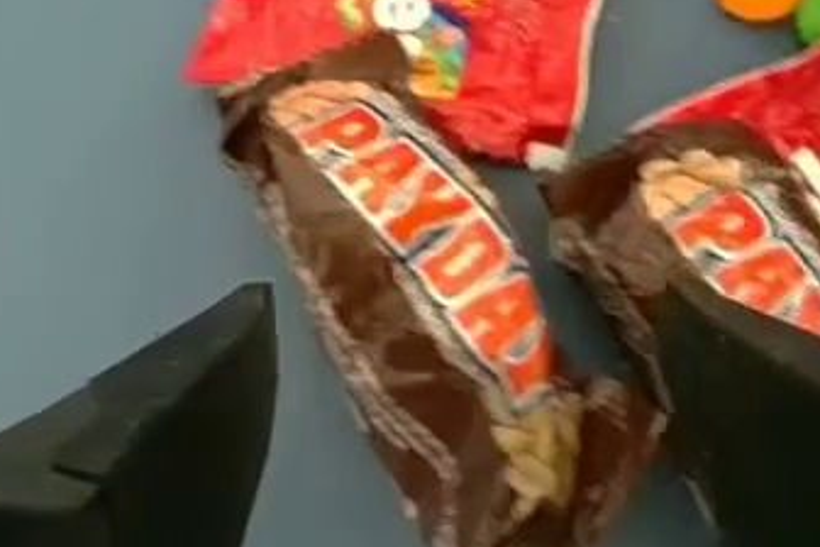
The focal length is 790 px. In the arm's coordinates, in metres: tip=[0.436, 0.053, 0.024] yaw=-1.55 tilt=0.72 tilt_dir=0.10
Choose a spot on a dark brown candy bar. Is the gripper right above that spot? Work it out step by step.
Dark brown candy bar: at (440, 328)
Going straight down, the gripper lands at: (472, 333)
Gap right in the picture ≈ -0.005 m
Gap up in the picture ≈ 0.001 m
Picture right, in the arm's axes = (cos(yaw), sin(yaw)) = (cos(-1.55), sin(-1.55)) = (0.021, -1.000)
Picture up, in the arm's axes = (-sin(yaw), cos(yaw)) = (1.000, 0.021)
Move = gap right × picture right + gap up × picture up = -0.005 × (0.021, -1.000) + 0.001 × (1.000, 0.021) = (0.001, 0.005) m
Goal = tip + move = (0.436, 0.053) + (0.001, 0.005) = (0.437, 0.058) m
Length of the move = √(0.001² + 0.005²) = 0.005 m
Lined up (within 0.02 m)? 0.005 < 0.02, so yes
